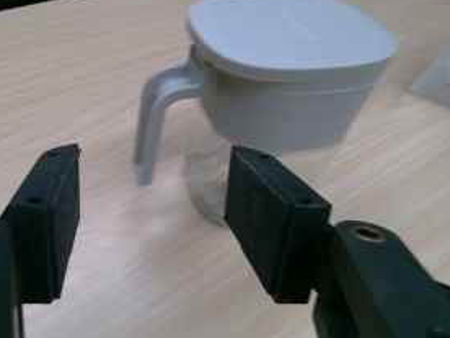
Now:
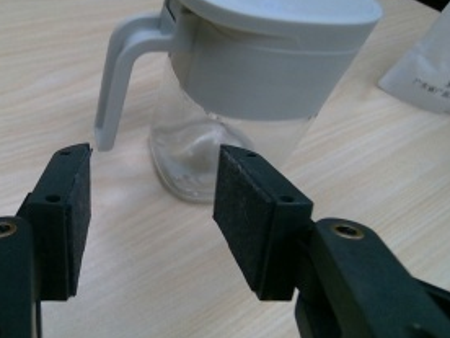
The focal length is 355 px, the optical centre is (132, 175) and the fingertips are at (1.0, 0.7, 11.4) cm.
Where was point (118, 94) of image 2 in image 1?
[154, 135]
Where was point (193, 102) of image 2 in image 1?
[222, 138]
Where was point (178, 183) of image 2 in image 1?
[213, 209]
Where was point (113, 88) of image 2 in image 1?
[149, 131]
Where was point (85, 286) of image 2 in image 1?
[136, 312]
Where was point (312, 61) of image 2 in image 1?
[332, 95]
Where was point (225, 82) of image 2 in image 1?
[252, 120]
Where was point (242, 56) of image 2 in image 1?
[263, 100]
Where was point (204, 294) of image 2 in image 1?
[248, 315]
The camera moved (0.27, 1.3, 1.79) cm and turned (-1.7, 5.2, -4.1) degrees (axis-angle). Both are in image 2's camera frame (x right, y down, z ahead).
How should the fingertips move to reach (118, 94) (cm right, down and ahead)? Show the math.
Same point in image 1: (154, 135)
Lens distortion: small
Corrected for the turn = (154, 135) rotated by (1.7, -5.2, 4.1) degrees = (125, 125)
Disparity in y = 125 - 94 = 31 px
Pixels from centre = 125 - 175 = -50 px
Depth = (focal length * move down - pixels from centre * move ahead) / disparity = (355 * 1.3 - (-50) * 1.79) / 31 = (461.5 - (-89.5)) / 31 = 551 / 31 = 17.8 cm
Right of the camera = (x - centre x) * depth / focal length = (118 - 132) * 17.8 / 355 = -0.7 cm
Down from the camera = (y - centre y) * depth / focal length = (94 - 175) * 17.8 / 355 = -4.1 cm
From the fingertips = (right, down, depth) - fingertips = (-0.7, -4.1, 17.8) - (1.0, 0.7, 11.4) = (-1.7, -4.8, 6.4) cm
Between the fingers? no
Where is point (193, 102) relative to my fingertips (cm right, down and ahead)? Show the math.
Same point in image 1: (222, 138)
Lens distortion: small
Corrected for the turn = (222, 138) rotated by (1.7, -5.2, 4.1) degrees = (191, 133)
Disparity in y = 133 - 102 = 31 px
Pixels from centre = 133 - 175 = -42 px
Depth = (focal length * move down - pixels from centre * move ahead) / disparity = (355 * 1.3 - (-42) * 1.79) / 31 = (461.5 - (-75.18)) / 31 = 536.68 / 31 = 17.3 cm
Right of the camera = (x - centre x) * depth / focal length = (193 - 132) * 17.3 / 355 = 3.0 cm
Down from the camera = (y - centre y) * depth / focal length = (102 - 175) * 17.3 / 355 = -3.6 cm
From the fingertips = (right, down, depth) - fingertips = (3.0, -3.6, 17.3) - (1.0, 0.7, 11.4) = (2.0, -4.3, 5.9) cm
Between the fingers? no
